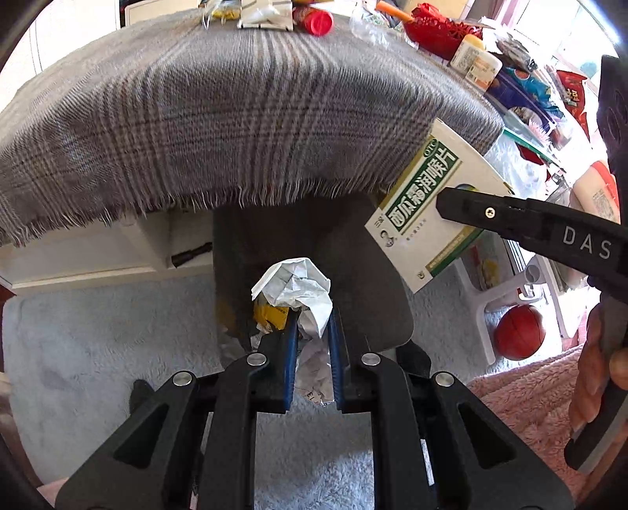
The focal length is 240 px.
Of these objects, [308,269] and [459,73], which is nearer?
[308,269]

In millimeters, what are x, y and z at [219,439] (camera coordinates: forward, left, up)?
(41, 22, -44)

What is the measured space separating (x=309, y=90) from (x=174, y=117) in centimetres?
10.0

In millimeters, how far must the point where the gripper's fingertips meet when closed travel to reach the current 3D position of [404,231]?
80

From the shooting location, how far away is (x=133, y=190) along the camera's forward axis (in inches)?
6.89

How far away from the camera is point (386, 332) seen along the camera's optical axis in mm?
222

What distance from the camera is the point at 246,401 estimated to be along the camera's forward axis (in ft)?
0.183

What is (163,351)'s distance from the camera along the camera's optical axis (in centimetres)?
34.5

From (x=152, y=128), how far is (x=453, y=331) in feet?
2.120

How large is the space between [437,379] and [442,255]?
0.088 metres

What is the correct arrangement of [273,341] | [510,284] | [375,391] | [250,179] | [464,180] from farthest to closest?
[510,284], [250,179], [464,180], [273,341], [375,391]

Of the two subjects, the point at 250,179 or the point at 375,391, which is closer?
the point at 375,391

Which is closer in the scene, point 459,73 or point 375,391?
point 375,391

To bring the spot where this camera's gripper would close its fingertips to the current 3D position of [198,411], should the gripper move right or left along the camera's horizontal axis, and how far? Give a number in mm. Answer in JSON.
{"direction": "left", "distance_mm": 36}

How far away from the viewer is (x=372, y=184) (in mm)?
278

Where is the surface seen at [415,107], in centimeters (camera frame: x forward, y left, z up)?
(17.4, -8.9, 12.9)

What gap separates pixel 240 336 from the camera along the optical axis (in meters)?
0.193

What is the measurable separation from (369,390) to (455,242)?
9.8 centimetres

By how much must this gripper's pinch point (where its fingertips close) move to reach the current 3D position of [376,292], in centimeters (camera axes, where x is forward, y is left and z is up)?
(11.5, -6.5, -0.6)

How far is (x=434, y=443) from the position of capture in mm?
47

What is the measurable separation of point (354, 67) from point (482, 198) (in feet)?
0.438

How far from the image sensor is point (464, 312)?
52.1cm

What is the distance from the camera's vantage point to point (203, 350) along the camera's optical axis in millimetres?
365

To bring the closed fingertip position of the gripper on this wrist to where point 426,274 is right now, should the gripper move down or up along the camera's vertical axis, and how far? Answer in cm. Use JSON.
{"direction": "up", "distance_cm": 2.1}

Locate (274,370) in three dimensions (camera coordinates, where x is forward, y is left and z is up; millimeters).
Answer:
(74, 13, -40)

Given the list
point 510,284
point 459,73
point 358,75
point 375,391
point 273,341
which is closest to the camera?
point 375,391
